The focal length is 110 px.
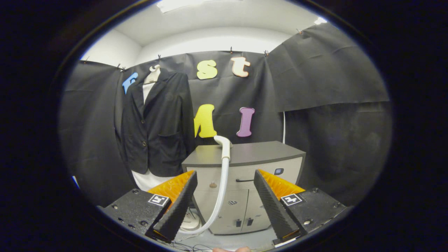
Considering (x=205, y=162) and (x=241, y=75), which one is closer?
(x=205, y=162)

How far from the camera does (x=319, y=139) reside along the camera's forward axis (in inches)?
22.94

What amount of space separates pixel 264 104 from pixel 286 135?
406 mm

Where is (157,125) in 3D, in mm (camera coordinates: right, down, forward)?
(-339, -11, 469)

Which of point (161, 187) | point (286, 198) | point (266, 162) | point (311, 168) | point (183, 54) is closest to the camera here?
point (286, 198)

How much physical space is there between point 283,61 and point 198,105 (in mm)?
887

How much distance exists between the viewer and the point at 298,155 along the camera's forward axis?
39.8 cm

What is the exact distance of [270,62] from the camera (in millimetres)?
902

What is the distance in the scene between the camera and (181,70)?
964mm

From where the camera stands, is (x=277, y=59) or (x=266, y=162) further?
(x=277, y=59)

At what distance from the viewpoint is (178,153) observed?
484mm

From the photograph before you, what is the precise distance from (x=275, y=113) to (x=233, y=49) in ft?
3.094

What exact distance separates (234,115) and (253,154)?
0.591 metres

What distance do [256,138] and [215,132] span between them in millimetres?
399

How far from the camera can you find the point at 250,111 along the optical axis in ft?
3.327

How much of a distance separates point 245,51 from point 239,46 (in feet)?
0.367

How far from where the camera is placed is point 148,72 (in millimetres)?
488

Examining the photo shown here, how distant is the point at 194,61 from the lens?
971mm

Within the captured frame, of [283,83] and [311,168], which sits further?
[283,83]

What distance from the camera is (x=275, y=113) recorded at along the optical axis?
100.3 cm

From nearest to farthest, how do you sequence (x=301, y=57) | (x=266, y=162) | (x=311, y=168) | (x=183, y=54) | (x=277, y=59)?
(x=266, y=162)
(x=301, y=57)
(x=311, y=168)
(x=277, y=59)
(x=183, y=54)

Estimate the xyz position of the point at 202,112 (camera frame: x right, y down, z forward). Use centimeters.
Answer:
(-22.0, -15.0, 96.5)

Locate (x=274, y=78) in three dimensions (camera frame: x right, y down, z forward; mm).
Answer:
(460, -553, 917)
